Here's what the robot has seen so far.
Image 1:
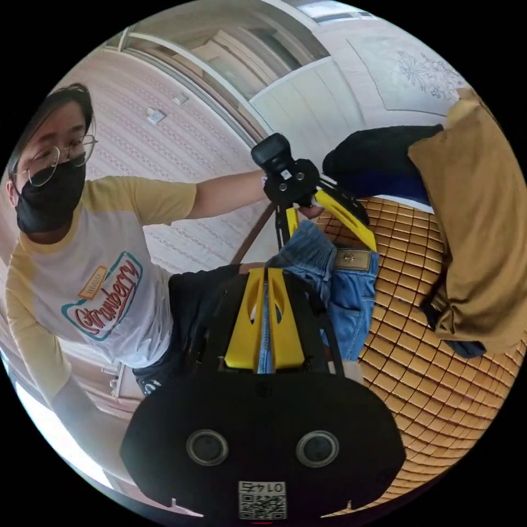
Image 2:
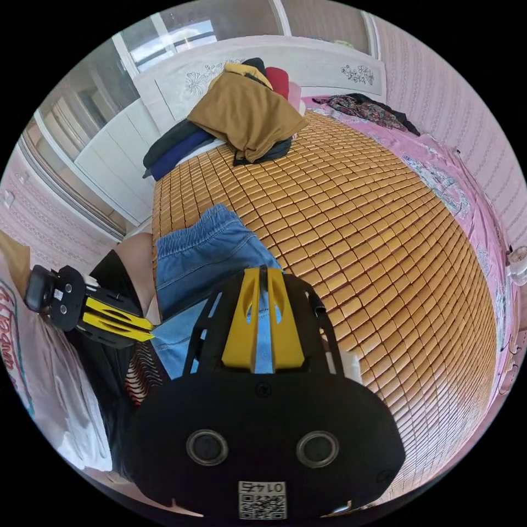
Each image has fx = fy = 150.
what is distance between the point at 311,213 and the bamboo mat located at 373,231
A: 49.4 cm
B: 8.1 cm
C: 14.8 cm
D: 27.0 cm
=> C: 14.8 cm
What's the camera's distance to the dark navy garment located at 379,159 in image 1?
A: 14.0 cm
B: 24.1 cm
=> B: 24.1 cm
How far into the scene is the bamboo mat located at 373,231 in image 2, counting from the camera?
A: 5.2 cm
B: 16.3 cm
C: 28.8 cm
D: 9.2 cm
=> C: 28.8 cm
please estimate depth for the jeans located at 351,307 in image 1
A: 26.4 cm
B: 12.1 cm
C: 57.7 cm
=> A: 26.4 cm
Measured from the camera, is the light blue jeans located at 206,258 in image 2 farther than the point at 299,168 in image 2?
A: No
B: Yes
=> A: No
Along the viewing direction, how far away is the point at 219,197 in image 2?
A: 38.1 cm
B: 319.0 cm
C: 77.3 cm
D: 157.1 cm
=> A: 38.1 cm
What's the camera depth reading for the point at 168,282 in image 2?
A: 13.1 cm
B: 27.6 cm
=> B: 27.6 cm
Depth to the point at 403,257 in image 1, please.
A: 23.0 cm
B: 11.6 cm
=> A: 23.0 cm
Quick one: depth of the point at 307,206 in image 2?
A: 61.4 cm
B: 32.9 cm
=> B: 32.9 cm
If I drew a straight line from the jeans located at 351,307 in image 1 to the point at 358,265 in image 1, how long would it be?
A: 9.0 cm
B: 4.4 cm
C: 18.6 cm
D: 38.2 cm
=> A: 9.0 cm
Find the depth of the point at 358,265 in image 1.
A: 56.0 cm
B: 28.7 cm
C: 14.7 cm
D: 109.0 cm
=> B: 28.7 cm
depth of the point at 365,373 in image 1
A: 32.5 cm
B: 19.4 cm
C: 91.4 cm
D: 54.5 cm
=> B: 19.4 cm
